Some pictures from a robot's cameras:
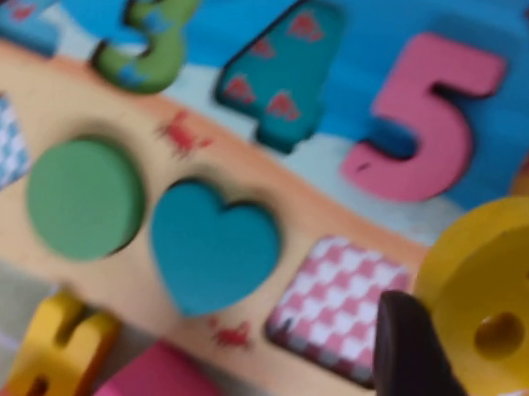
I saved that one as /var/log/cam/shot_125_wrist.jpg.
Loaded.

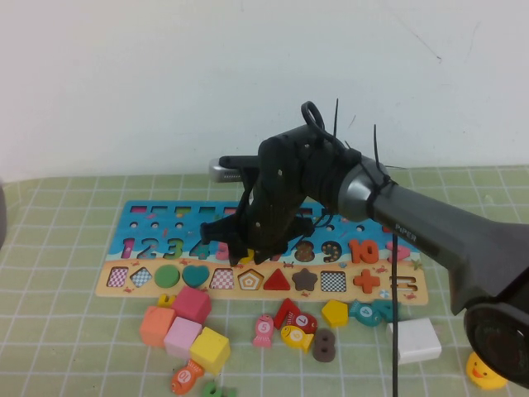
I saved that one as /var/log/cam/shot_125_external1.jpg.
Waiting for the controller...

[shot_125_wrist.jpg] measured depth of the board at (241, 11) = 14.0 centimetres
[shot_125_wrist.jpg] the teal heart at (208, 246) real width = 3.3 centimetres
